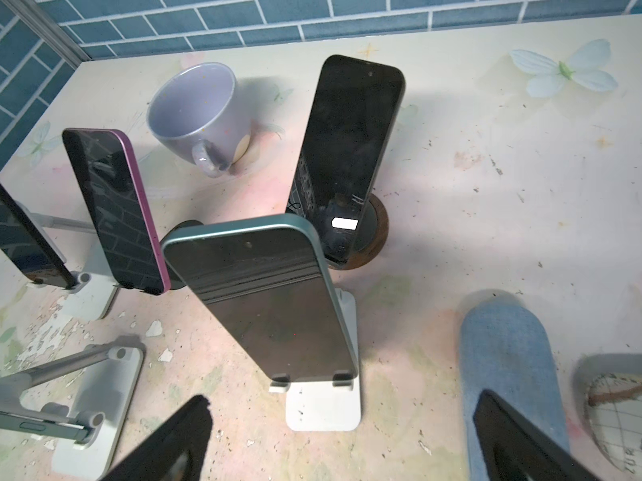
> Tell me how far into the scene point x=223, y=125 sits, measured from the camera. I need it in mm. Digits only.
325
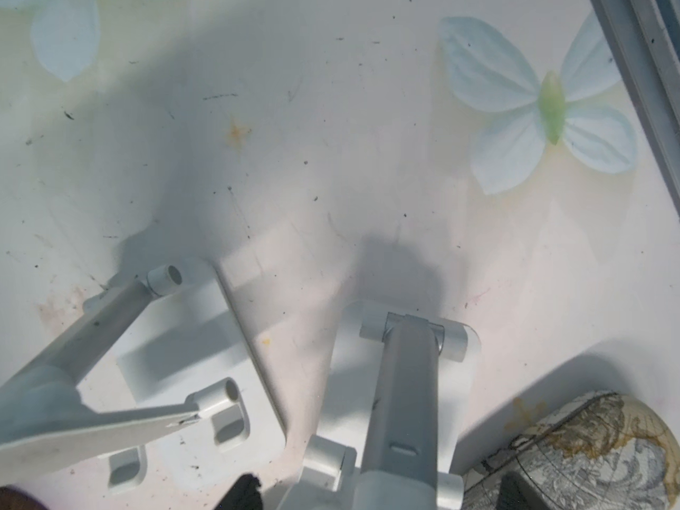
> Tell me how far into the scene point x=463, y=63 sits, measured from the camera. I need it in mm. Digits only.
182
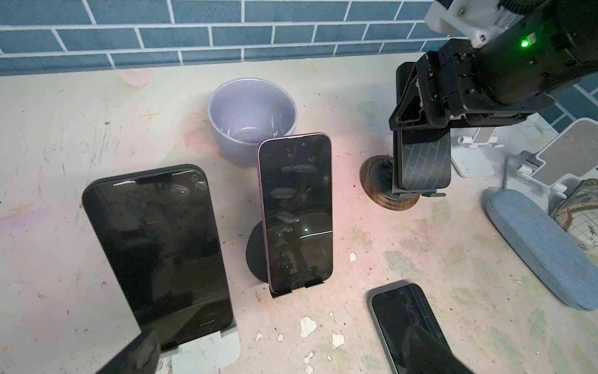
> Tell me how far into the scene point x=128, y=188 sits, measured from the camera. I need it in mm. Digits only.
141
